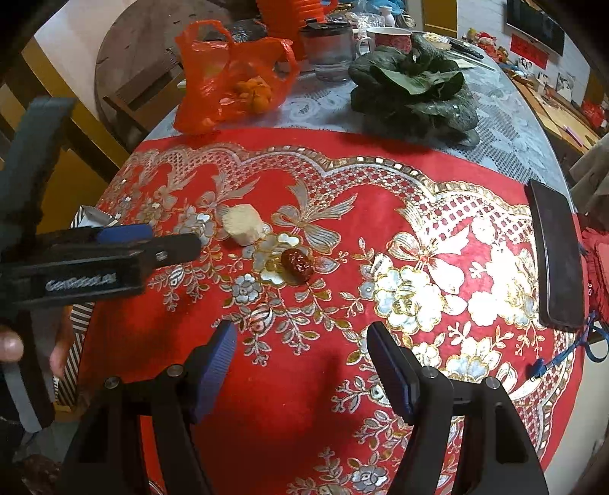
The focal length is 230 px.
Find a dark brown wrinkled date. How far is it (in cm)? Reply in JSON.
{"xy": [295, 262], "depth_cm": 17.3}
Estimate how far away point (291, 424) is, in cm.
13.9
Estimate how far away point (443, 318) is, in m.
0.144
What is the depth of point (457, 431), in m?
0.106
